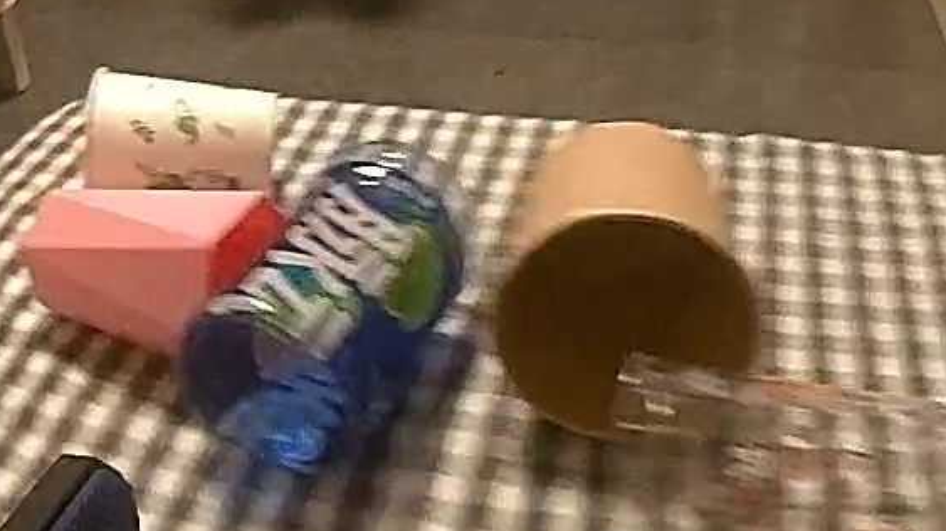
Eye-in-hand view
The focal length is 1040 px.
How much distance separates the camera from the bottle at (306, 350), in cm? 29.1 centimetres.
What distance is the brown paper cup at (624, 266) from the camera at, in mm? 363 millimetres.
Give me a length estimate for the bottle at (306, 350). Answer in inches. 4.3 inches.
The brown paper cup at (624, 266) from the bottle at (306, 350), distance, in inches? 4.8 inches.
